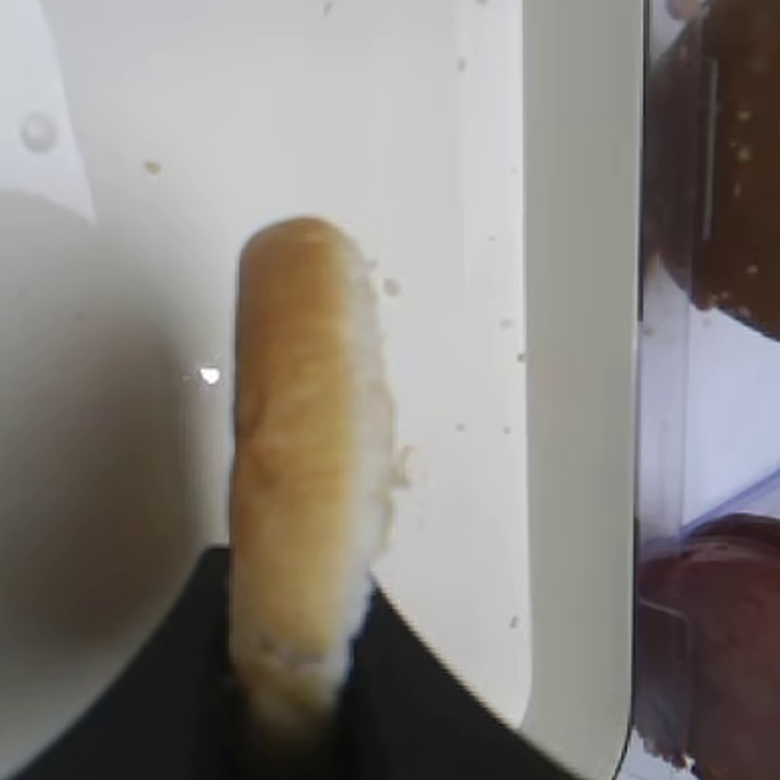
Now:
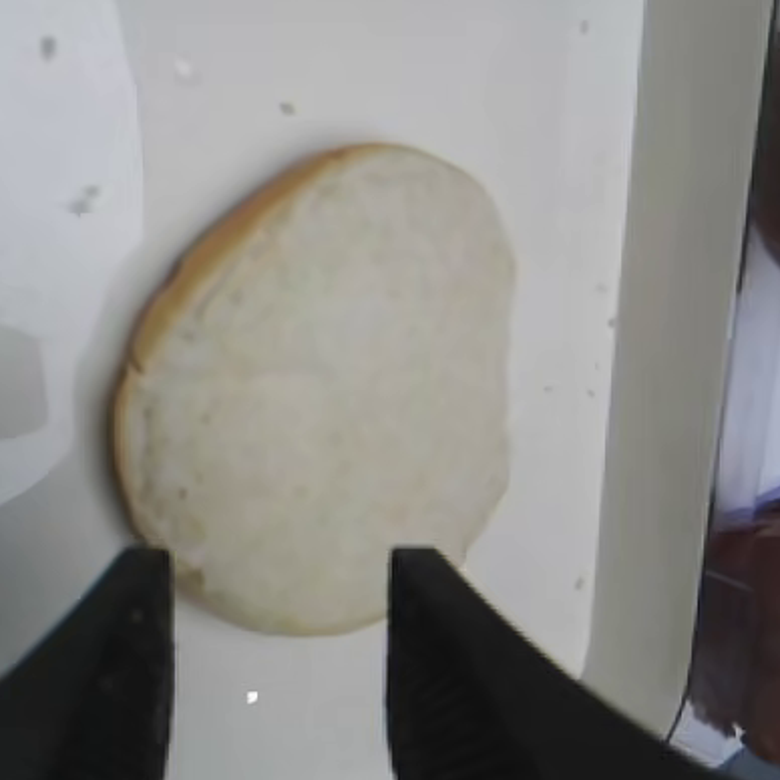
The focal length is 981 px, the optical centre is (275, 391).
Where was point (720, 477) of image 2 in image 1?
[642, 505]
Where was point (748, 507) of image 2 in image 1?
[675, 534]
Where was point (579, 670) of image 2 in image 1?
[524, 710]
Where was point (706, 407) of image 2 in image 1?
[620, 435]
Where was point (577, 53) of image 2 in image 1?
[457, 95]
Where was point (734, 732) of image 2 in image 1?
[684, 763]
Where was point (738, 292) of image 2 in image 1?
[640, 320]
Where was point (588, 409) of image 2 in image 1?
[505, 445]
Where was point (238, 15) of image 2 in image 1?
[91, 78]
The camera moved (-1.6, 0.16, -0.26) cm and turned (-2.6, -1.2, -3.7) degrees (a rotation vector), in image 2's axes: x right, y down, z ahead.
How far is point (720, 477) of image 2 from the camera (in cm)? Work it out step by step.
In image 1: (642, 505)
Lens distortion: small
Without the rotation = (642, 505) rotated by (2.6, 1.2, 3.7) degrees = (657, 485)
Shift in x = 657 - 720 = -63 px
Pixels from centre = 657 - 275 = 382 px
Depth = (focal length * move right - pixels from centre * move ahead) / shift = (981 * (-1.6) - 382 * (-0.26)) / (-63) = (-1569.6 - (-99.32)) / (-63) = -1470.28 / (-63) = 23.3 cm
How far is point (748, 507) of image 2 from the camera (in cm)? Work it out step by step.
In image 1: (675, 534)
Lens distortion: small
Without the rotation = (675, 534) rotated by (2.6, 1.2, 3.7) degrees = (688, 516)
Shift in x = 688 - 748 = -60 px
Pixels from centre = 688 - 275 = 413 px
Depth = (focal length * move right - pixels from centre * move ahead) / shift = (981 * (-1.6) - 413 * (-0.26)) / (-60) = (-1569.6 - (-107.38)) / (-60) = -1462.22 / (-60) = 24.4 cm
